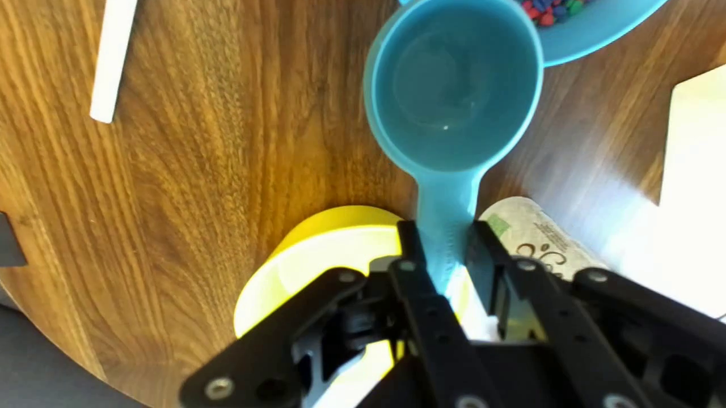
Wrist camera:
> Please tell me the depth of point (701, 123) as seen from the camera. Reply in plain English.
From the look of it, point (701, 123) is 12.0 inches from the camera.
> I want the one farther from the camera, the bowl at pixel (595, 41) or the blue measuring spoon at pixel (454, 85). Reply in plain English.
Looking at the bowl at pixel (595, 41) and the blue measuring spoon at pixel (454, 85), the one further back is the bowl.
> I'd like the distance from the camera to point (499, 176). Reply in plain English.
From the lens, point (499, 176) is about 13.5 inches away.
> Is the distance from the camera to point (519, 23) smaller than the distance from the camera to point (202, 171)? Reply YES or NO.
YES
